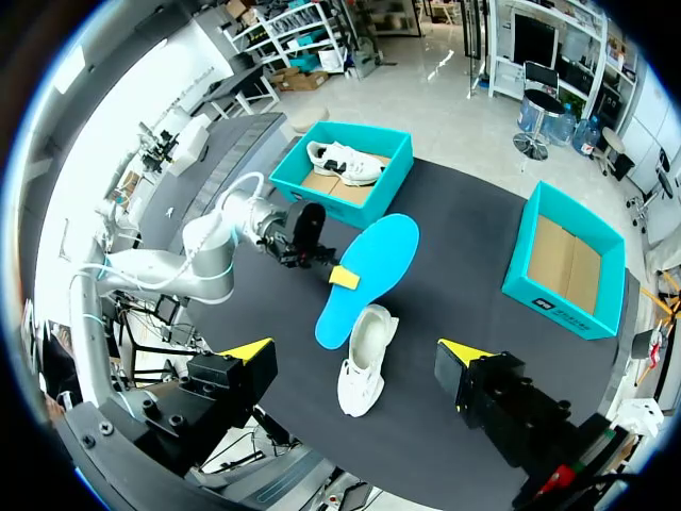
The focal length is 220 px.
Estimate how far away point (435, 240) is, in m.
0.592
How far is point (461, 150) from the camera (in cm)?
159.8
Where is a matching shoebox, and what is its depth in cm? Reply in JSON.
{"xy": [358, 207], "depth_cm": 53.0}
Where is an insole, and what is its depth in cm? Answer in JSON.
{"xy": [379, 256], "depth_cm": 31.2}
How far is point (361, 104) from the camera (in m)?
2.136
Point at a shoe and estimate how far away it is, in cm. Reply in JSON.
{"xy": [360, 380], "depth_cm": 42.6}
